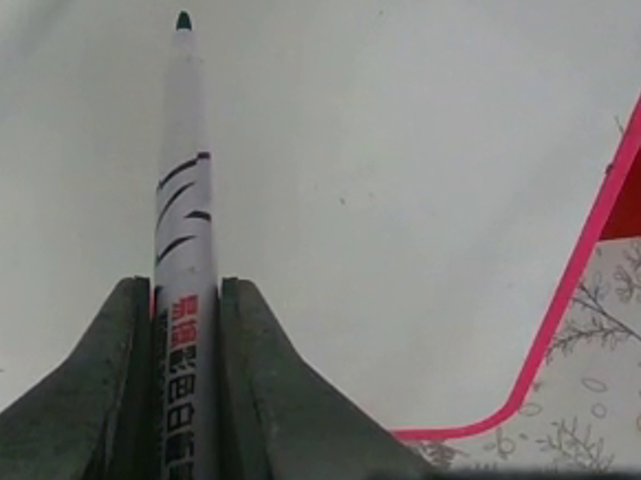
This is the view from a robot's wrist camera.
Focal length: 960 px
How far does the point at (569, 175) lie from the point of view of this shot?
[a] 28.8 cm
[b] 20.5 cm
a
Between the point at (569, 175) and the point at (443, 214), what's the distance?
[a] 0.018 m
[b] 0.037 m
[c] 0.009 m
b
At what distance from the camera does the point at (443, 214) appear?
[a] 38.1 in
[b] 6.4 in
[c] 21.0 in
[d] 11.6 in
d
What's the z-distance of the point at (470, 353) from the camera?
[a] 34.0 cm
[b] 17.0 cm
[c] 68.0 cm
a
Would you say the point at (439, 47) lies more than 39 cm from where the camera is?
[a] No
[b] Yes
a
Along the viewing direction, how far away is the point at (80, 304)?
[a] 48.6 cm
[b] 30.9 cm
b
